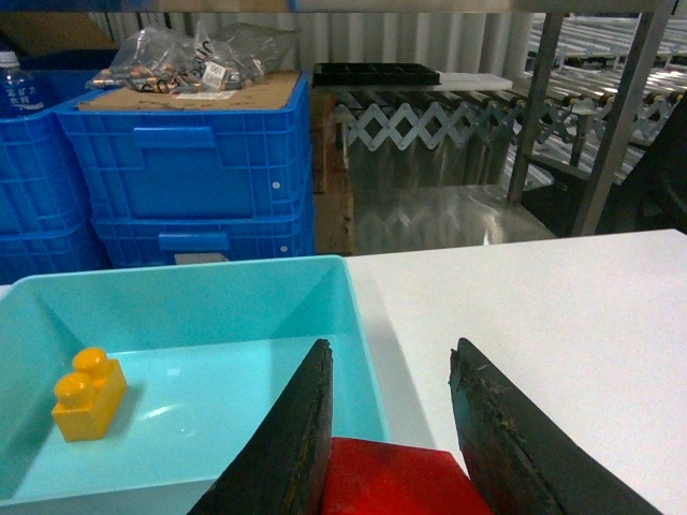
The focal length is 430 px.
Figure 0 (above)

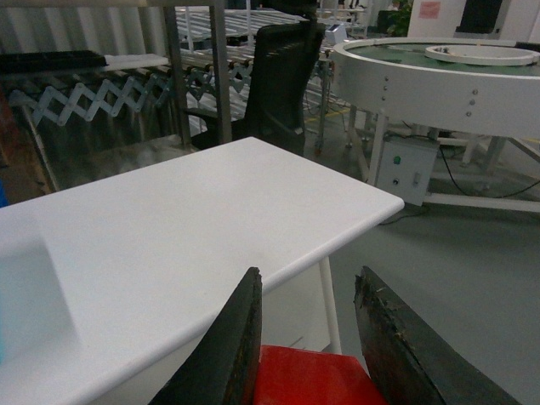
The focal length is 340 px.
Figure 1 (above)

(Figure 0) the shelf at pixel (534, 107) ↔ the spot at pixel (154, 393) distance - 132 cm
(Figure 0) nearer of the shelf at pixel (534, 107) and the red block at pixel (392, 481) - the red block
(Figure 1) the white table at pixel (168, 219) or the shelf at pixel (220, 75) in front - the white table
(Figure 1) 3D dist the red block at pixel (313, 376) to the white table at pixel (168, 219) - 57 cm
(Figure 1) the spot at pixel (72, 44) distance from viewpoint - 198 cm
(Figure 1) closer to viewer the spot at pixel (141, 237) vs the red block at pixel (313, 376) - the red block at pixel (313, 376)
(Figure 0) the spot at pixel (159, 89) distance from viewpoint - 74 cm
